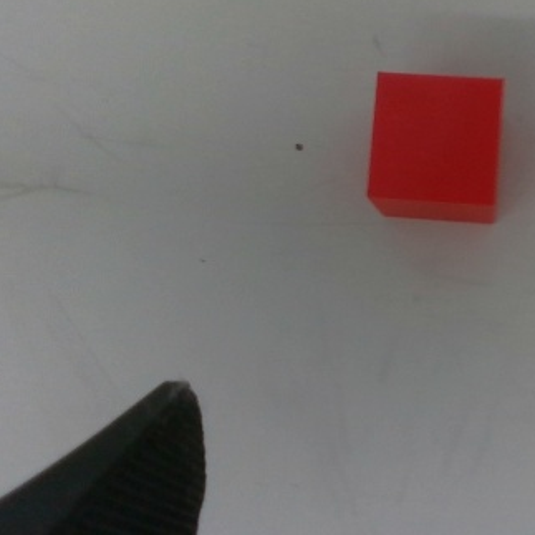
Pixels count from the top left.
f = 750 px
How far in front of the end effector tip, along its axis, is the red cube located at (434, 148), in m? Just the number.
0.172
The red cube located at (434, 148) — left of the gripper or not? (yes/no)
no
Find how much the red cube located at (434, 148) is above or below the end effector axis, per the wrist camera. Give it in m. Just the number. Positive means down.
-0.008
